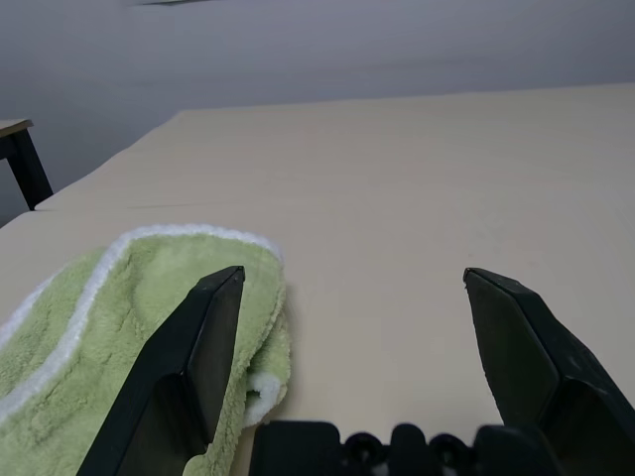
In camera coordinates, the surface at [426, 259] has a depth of 35 centimetres.
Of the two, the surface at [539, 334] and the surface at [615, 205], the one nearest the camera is the surface at [539, 334].
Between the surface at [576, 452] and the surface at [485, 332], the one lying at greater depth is the surface at [485, 332].
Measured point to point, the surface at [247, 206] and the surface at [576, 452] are 44 centimetres apart.
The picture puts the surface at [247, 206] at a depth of 49 centimetres.
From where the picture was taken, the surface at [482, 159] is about 56 centimetres away.
